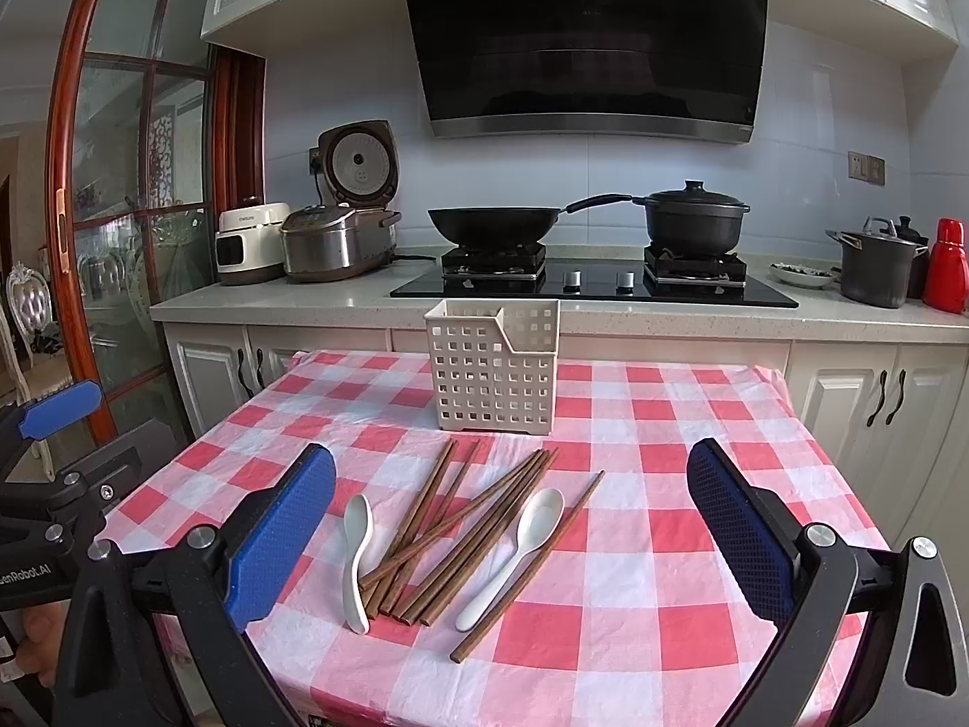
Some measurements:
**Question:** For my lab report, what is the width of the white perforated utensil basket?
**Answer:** 0.143 m.

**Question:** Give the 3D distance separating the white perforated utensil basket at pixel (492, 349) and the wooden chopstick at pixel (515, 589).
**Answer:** 0.261 m.

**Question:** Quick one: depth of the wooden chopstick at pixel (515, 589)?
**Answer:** 0.278 m.

